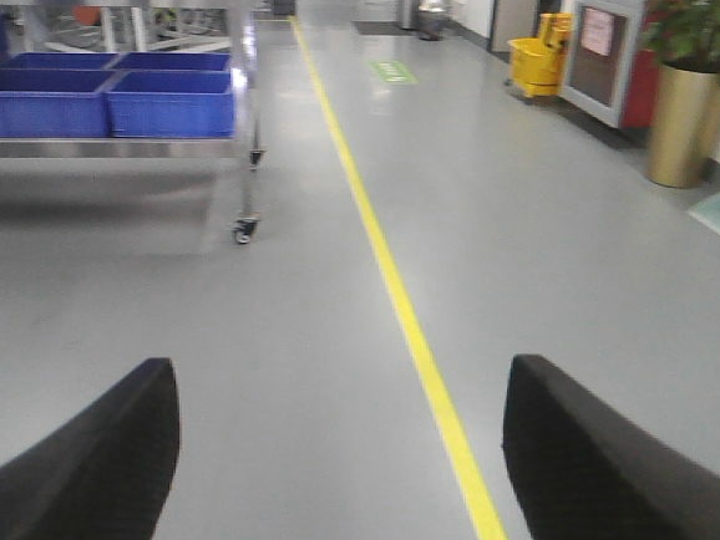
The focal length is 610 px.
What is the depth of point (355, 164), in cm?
296.3
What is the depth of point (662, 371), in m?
1.705
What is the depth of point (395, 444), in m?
1.433
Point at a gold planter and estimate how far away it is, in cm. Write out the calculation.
Pixel: (691, 106)
Endpoints: (678, 186), (698, 74)
Span in the image = sqrt((698 - 678)^2 + (186 - 74)^2) = 114 px
True span ≈ 51.0 cm
Distance from the camera = focal length * true span / span in the image = 610 * 51.0 / 114 = 272.9 cm
